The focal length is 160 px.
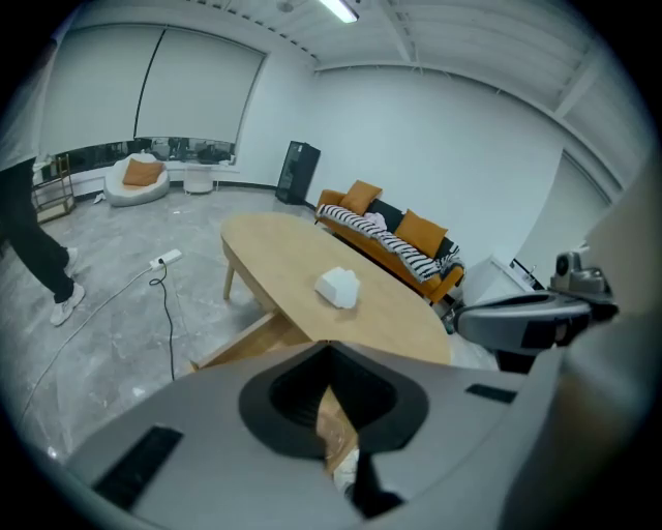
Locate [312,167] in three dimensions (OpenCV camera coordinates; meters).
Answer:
(-0.274, -1.675, 2.412)

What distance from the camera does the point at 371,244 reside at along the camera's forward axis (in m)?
1.486

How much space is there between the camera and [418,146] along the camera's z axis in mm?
1466

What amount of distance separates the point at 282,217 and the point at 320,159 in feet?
7.278

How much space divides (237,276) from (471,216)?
90.29 inches

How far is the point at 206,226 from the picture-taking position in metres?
1.231

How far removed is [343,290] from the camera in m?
0.378

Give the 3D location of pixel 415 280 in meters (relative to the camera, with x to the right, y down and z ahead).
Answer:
(0.777, 0.138, 1.293)

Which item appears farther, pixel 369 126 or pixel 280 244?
pixel 369 126

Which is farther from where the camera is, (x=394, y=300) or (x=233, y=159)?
(x=233, y=159)

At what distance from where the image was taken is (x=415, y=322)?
46.0 centimetres

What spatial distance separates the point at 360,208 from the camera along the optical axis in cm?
185.7

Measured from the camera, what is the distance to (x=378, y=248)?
4.769 ft

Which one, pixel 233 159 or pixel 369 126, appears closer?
pixel 369 126

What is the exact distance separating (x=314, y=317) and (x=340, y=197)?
185.3 centimetres

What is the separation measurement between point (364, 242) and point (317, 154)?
1.881 metres

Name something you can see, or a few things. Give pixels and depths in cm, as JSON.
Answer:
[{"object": "orange sofa", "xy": [398, 233], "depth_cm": 164.0}]

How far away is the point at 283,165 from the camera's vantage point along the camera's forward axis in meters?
2.342
